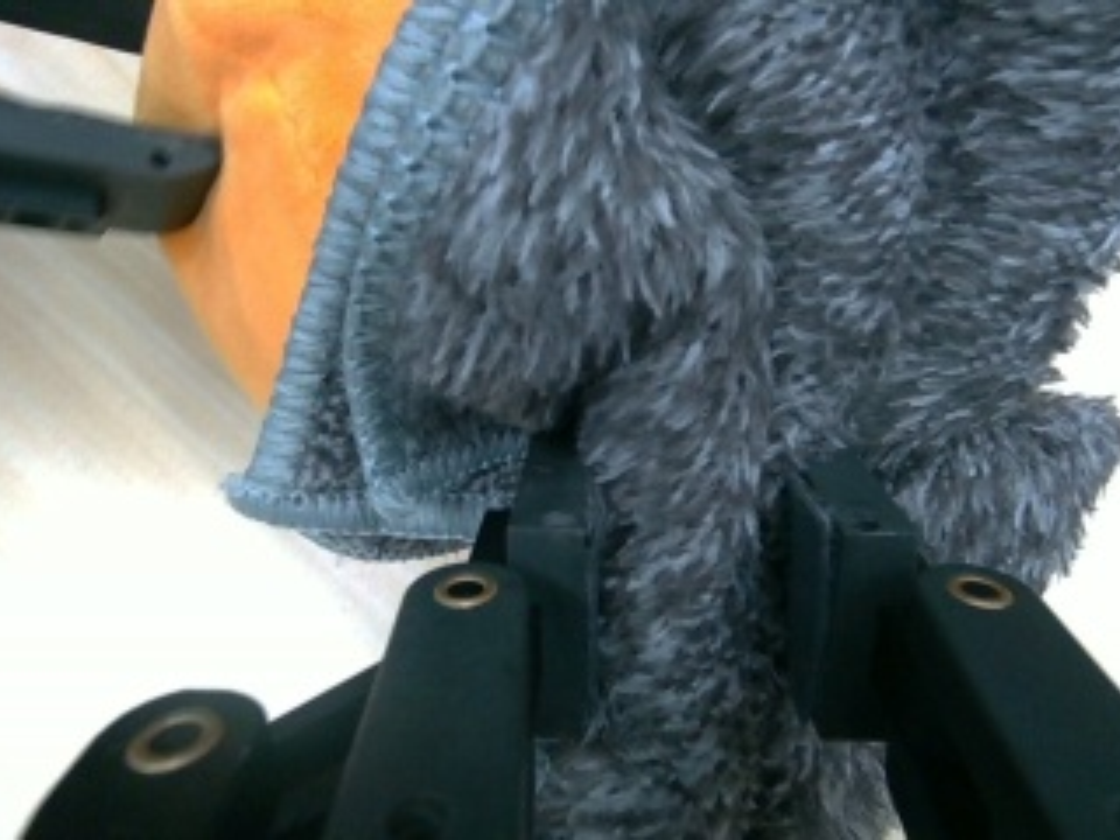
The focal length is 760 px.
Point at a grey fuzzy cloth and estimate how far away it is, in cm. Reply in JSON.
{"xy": [736, 229], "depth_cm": 7.7}
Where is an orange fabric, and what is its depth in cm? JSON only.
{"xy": [257, 64], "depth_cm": 12.4}
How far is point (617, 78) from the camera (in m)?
0.071
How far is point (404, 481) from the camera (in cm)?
8.9
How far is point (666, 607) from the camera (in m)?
0.081
